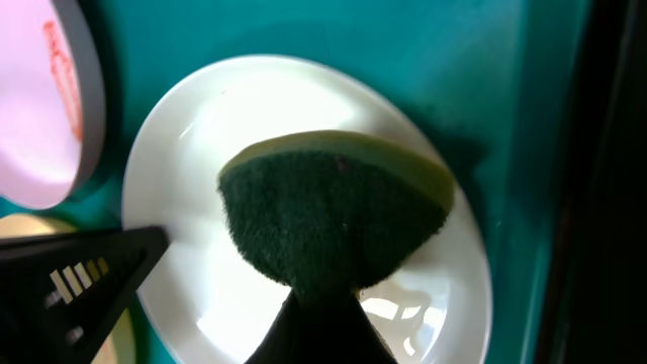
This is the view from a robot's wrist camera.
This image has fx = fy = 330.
What is the direct line distance between pixel (489, 65) and pixel (65, 93) in millimetres?
Answer:
248
How far is it from pixel (96, 159) over to pixel (577, 261) in millimetres?
Answer:
250
distance camera pixel (577, 261)
In millimetres, please.
Answer:
112
Which of pixel (185, 64) and pixel (489, 65) is at the greater distance from the camera?
Answer:
pixel (185, 64)
